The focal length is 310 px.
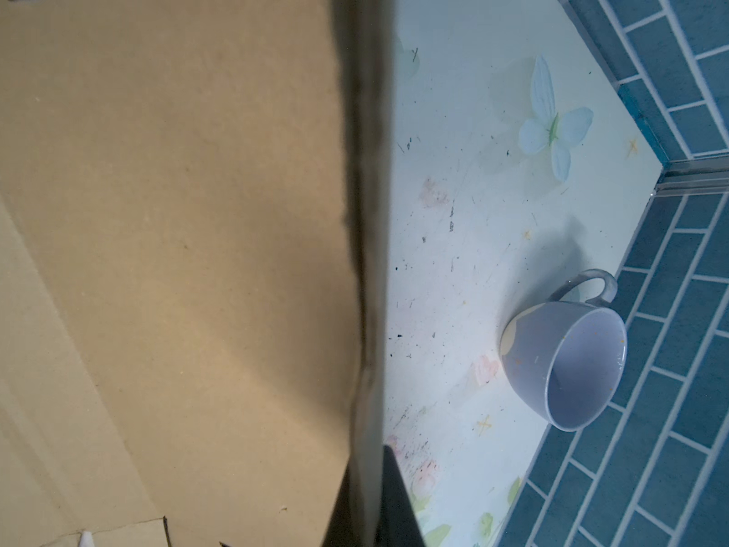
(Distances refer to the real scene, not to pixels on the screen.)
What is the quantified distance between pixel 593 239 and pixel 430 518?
1.234ft

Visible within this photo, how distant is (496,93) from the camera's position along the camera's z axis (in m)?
0.30

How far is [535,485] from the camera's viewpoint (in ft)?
1.49

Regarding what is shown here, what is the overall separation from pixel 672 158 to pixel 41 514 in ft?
2.47

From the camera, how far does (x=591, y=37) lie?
1.183 ft

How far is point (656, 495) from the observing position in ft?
1.13

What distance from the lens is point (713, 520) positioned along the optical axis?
304mm

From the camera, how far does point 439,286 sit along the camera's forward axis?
0.30 meters

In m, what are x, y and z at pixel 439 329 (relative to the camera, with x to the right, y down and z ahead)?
(0.077, 0.055, 0.312)

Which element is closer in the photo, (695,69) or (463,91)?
(463,91)

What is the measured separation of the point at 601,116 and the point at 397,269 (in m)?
0.30

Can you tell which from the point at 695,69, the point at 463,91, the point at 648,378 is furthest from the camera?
the point at 648,378

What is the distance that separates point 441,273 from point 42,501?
0.32 meters

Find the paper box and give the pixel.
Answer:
[113,213]

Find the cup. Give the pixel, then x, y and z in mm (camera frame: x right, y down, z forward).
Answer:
(539, 361), at (160, 76, 278)

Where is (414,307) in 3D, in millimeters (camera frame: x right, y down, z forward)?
(48, 32, 296)

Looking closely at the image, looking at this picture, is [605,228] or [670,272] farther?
[670,272]

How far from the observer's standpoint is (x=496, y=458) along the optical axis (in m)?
0.38

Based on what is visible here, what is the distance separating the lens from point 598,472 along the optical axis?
1.309 ft
